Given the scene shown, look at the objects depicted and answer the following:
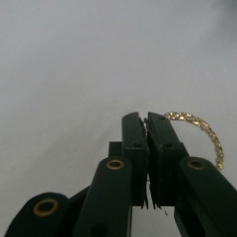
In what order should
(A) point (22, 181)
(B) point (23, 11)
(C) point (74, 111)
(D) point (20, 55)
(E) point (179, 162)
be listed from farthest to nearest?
(B) point (23, 11) → (D) point (20, 55) → (C) point (74, 111) → (A) point (22, 181) → (E) point (179, 162)

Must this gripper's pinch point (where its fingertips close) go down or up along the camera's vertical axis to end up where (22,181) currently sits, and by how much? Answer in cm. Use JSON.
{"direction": "down", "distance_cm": 3.3}

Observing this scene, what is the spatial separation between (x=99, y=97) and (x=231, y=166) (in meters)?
0.108

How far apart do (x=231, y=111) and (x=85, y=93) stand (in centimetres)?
11.5

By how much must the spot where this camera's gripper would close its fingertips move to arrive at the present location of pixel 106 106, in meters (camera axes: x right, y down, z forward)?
(-0.021, -0.017, 0.050)

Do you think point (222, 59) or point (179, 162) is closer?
point (179, 162)

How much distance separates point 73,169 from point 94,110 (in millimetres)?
46

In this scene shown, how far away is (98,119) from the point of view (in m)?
0.158

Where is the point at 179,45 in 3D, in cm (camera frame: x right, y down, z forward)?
(5.5, -6.6, 19.3)

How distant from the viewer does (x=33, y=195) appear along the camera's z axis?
5.28 inches

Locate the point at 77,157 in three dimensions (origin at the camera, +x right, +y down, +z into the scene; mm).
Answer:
(-28, 26, 146)

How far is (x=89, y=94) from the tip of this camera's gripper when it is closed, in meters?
0.069

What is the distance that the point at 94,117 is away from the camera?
15.9cm

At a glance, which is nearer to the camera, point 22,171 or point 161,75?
point 22,171

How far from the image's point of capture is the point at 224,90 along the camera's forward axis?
0.174m

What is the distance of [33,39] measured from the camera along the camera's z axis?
188 millimetres

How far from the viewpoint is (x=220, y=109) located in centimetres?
16.6

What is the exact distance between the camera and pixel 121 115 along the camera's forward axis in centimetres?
16.0

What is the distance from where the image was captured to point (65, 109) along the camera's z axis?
16.1 cm

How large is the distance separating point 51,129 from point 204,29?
168 mm

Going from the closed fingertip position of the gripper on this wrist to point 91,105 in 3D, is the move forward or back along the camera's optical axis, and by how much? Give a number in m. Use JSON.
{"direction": "forward", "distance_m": 0.050}

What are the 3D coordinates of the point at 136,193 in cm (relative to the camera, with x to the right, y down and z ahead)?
(0.7, 2.8, 8.1)

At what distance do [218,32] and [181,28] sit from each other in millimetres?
36

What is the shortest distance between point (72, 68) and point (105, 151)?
7.5cm

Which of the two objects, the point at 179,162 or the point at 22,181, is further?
the point at 22,181

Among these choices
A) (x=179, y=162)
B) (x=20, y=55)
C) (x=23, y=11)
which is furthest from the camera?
(x=23, y=11)

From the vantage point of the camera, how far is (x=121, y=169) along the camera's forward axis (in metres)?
0.069
